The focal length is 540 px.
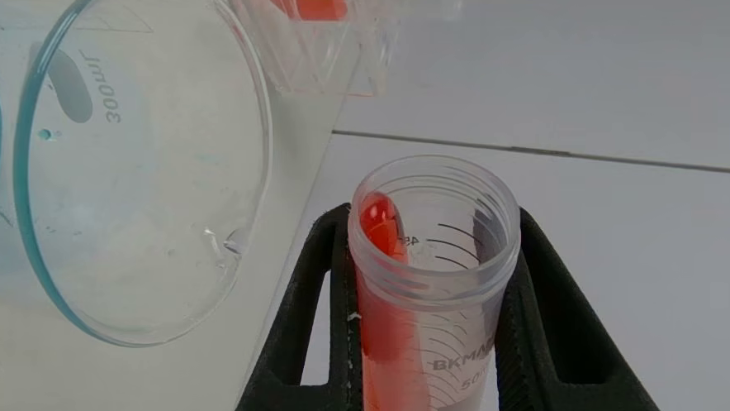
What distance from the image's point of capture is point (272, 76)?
355 mm

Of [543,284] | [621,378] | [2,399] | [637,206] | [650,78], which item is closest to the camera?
[621,378]

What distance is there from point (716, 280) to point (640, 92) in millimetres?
162

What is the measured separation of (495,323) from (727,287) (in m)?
0.31

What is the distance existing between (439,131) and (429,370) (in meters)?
0.35

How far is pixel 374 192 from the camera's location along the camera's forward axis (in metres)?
0.12

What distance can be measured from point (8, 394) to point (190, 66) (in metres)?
0.17

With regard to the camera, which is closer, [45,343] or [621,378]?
[621,378]

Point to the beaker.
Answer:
(262, 115)

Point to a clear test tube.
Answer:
(433, 326)

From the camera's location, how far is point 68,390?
8.90 inches

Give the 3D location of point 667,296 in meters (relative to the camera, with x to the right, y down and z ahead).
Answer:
(0.199, 0.060, 0.343)

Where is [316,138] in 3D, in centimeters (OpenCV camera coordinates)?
(-3.9, -5.3, 44.0)

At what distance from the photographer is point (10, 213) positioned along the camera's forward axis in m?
0.19

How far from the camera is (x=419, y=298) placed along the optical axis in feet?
0.32

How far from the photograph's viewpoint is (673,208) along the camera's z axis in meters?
0.37

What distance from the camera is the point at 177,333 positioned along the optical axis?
0.957ft

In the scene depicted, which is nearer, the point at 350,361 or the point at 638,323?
the point at 350,361

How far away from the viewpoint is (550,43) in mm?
471
